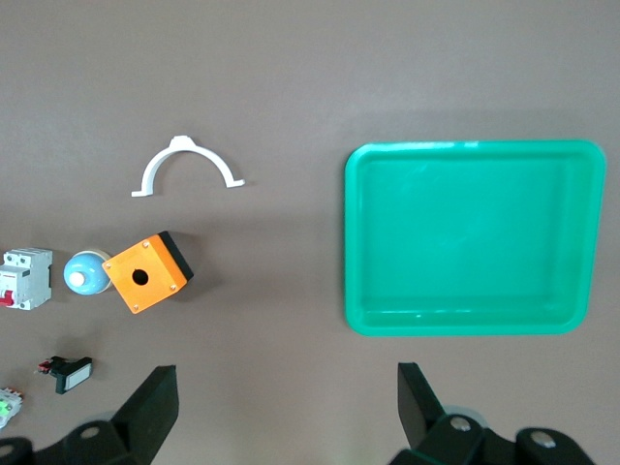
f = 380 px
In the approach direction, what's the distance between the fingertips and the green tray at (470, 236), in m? Approx. 0.360 metres.
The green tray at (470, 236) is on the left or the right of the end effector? The answer is right.
